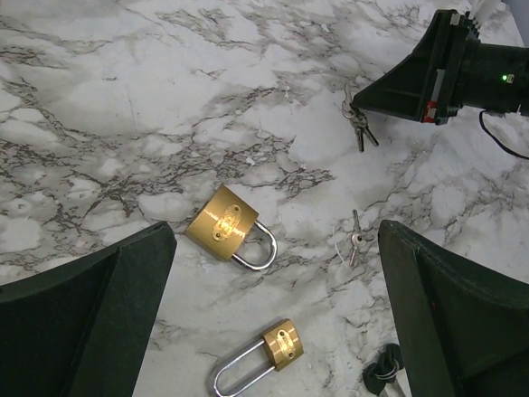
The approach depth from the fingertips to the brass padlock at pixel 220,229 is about 0.064 m.
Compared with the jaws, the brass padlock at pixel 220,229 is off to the left.
